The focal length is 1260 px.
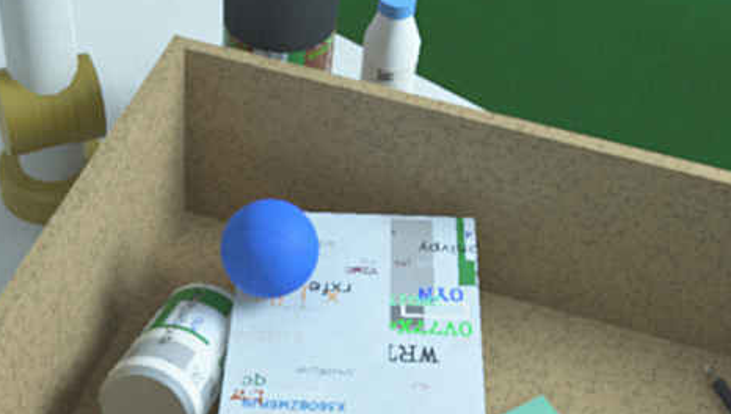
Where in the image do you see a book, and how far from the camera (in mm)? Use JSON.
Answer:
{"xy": [361, 378], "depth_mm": 818}

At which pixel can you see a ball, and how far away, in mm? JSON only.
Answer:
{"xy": [270, 248], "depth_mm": 820}

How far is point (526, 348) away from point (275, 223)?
244 millimetres

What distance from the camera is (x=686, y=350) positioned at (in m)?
0.973

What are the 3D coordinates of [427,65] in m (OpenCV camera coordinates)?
(0.072, -0.165, 1.462)

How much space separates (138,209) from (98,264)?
7.0cm

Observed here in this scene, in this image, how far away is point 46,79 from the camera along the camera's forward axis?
3.057 feet

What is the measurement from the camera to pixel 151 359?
794 mm

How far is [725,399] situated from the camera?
0.933 metres

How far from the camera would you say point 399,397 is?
808 mm

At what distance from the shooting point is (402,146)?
3.017ft

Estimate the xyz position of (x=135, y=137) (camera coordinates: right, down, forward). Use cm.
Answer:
(-15.7, -4.8, 85.8)

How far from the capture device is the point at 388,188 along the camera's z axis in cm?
95.1

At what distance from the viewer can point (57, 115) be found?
0.942 meters
